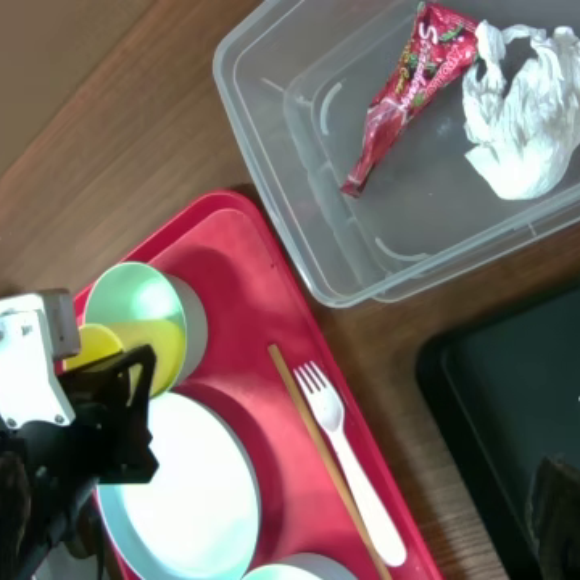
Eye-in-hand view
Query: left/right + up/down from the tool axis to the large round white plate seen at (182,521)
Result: left 3.5 inches, down 12.6 inches
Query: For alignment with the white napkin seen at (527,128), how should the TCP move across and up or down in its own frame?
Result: right 5.6 inches, up 1.2 inches
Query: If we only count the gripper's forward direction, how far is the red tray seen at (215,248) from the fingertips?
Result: 14.0 inches
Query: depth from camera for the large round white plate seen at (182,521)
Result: 18.7 inches
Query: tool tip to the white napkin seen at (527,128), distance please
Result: 11.0 inches
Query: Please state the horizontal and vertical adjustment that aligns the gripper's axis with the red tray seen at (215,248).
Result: left 2.2 inches, down 3.4 inches
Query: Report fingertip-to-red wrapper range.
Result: 12.9 inches
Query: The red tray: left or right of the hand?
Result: left
